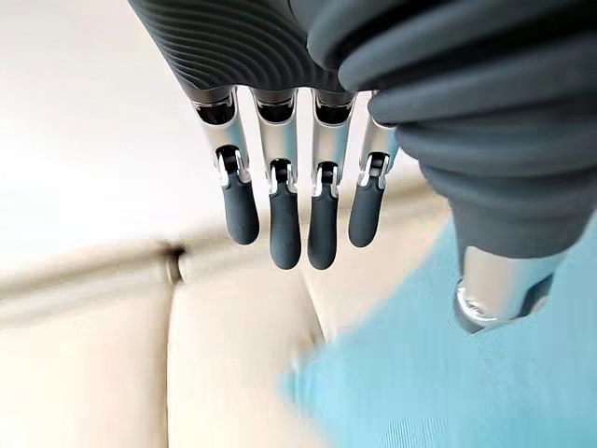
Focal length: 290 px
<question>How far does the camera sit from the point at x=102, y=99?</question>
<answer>466 mm.</answer>
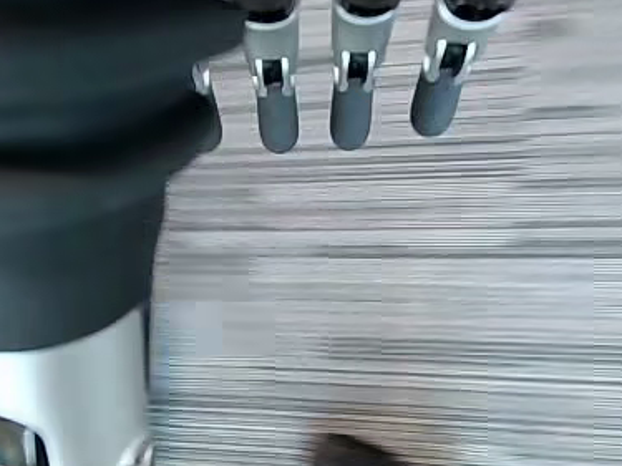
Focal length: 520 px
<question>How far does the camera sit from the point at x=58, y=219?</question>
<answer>78 mm.</answer>
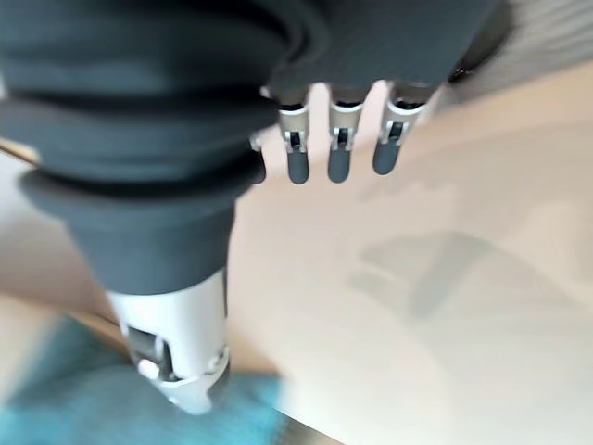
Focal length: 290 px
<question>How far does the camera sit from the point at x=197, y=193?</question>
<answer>52 mm.</answer>
